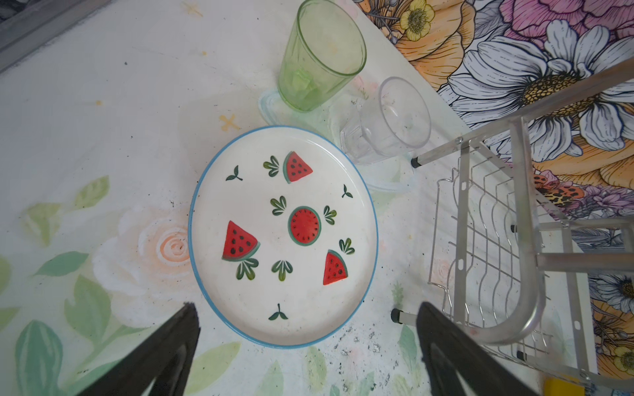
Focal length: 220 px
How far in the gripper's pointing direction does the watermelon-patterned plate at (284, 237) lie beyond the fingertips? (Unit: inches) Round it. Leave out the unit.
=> 5
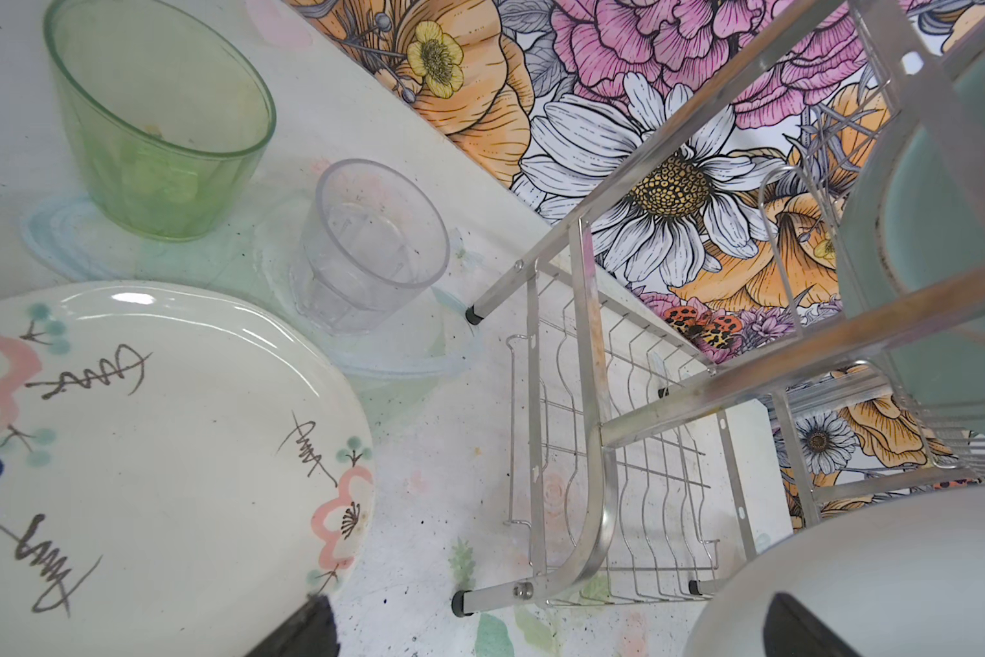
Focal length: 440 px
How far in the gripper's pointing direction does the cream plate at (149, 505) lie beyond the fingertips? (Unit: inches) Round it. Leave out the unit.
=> 4
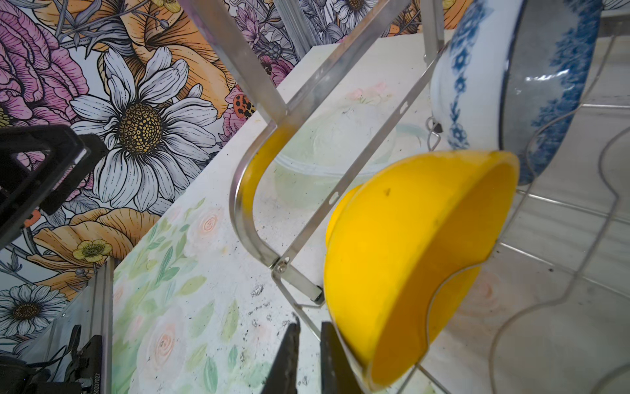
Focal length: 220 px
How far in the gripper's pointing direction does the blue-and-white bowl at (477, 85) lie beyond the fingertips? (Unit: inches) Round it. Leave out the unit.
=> 2
